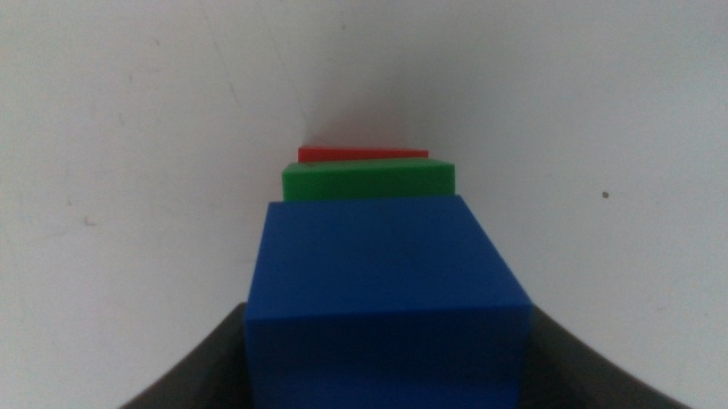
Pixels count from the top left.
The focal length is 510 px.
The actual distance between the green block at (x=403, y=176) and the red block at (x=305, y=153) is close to 6.8 cm.
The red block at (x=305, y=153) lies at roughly 23.5 cm from the camera.
